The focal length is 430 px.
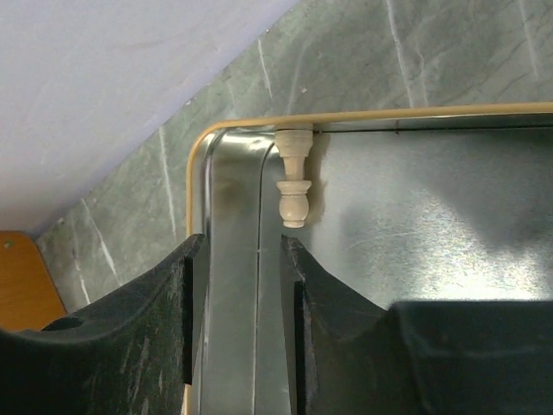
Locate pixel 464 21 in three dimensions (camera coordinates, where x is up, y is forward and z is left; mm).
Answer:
(71, 164, -72)

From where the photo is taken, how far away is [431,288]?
0.570 feet

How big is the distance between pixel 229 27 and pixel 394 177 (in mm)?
111

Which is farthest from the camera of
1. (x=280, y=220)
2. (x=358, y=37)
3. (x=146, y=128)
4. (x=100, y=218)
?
(x=100, y=218)

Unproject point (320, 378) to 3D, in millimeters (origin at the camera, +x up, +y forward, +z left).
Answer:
(-28, 71, -7)

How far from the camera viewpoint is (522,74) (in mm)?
155

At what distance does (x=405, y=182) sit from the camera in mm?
177

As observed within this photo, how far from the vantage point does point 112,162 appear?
0.278 metres

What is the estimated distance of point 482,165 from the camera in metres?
0.161

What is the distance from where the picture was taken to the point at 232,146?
0.569 ft

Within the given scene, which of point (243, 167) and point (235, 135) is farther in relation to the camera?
point (243, 167)

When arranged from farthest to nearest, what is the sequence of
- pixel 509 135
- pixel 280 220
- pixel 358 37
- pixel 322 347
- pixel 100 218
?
pixel 100 218
pixel 280 220
pixel 358 37
pixel 509 135
pixel 322 347

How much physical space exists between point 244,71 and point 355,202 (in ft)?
0.295

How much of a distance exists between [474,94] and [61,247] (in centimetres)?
29.1

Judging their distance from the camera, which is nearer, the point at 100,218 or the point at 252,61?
the point at 252,61

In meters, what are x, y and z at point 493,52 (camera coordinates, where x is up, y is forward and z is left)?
(0.057, 0.159, -0.080)

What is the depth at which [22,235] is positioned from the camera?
0.327 metres

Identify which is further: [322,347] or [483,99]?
[483,99]

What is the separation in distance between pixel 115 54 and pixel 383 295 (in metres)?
0.164

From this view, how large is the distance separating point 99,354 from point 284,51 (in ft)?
0.582

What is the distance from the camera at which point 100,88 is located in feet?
0.706

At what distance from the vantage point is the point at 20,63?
0.181 m

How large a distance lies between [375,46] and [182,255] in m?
0.121
